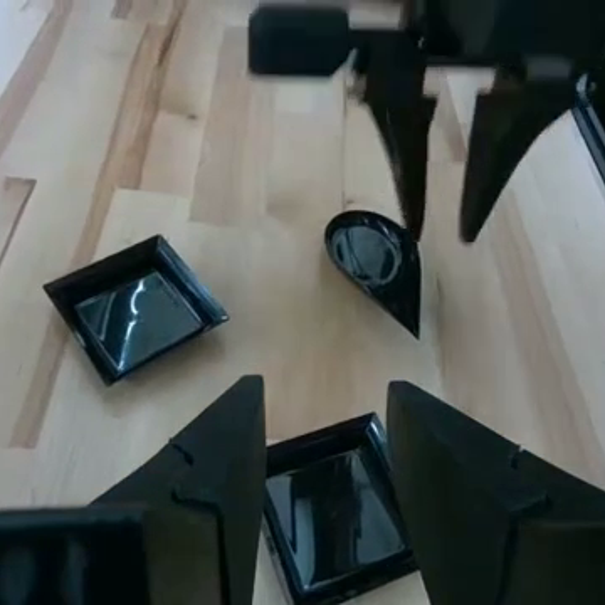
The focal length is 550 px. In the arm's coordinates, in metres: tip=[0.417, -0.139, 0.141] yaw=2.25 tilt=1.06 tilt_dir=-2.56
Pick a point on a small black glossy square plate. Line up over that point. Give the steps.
Small black glossy square plate: at (328, 511)
Going straight down, the gripper lands at: (253, 575)
Error right in the picture ≈ 0.029 m
Error up in the picture ≈ 0.024 m
Picture right, in the arm's axes = (cos(yaw), sin(yaw)) = (cos(2.25), sin(2.25)) = (-0.628, 0.778)
Picture up, in the arm's axes = (-sin(yaw), cos(yaw)) = (-0.778, -0.628)
Move = error right · picture right + error up · picture up = 0.029 · (-0.628, 0.778) + 0.024 · (-0.778, -0.628) = (-0.037, 0.007) m
Target = tip + move = (0.417, -0.139) + (-0.037, 0.007) = (0.380, -0.132) m
Distance to move = √((-0.037)² + 0.007²) = 0.038 m
Already lined up (within 0.02 m)? 0.038 ≥ 0.02, so no
